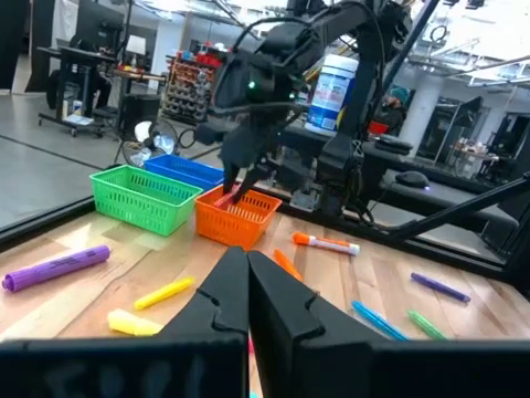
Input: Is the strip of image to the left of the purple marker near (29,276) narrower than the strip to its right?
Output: yes
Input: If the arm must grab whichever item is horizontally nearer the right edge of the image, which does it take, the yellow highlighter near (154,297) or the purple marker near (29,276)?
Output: the yellow highlighter
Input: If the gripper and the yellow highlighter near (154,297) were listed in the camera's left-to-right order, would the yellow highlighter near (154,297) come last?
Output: no
